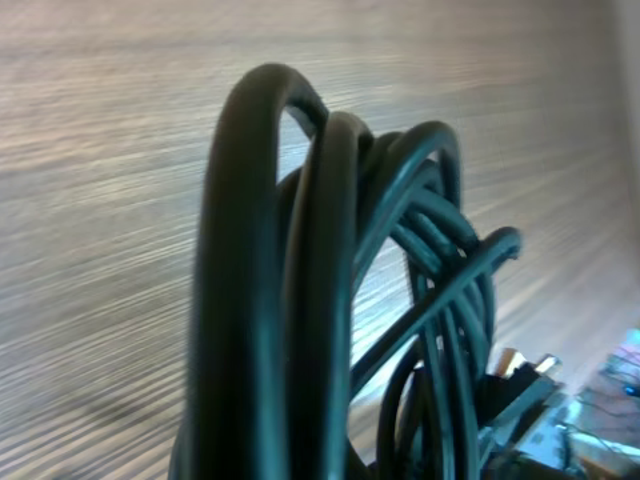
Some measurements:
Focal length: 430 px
Can you tell if the point at (310, 247) is more than 5 centimeters away from the camera? yes
Is the point at (439, 106) out past 100 centimeters from the camera? no
Depth of the point at (146, 418) from the viewer? Tell me briefly. The camera is 23.4 centimeters from the point at (146, 418).
How far off is the point at (618, 196) from whoever took this picture? Tell me briefly. 68.0 centimeters, roughly.
Give an estimate of the distance between the point at (207, 428) and the point at (146, 418). Tell me briefly. Looks like 22.3 centimeters.
The point at (207, 428) further away than the point at (39, 251)? no
distance from camera to the point at (331, 71)? Tell me briefly. Close to 32.9 centimeters.
How far apart are the point at (39, 251) and the point at (618, 196) in real space, point to point? Tell me briefly. Looks like 75.8 centimeters.
